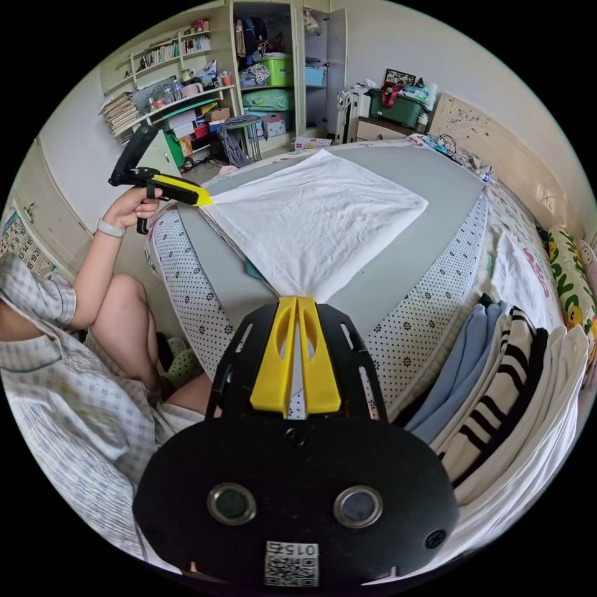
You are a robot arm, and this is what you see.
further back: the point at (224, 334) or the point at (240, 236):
the point at (240, 236)
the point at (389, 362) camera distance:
23.7 centimetres
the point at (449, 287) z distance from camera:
28.8 centimetres
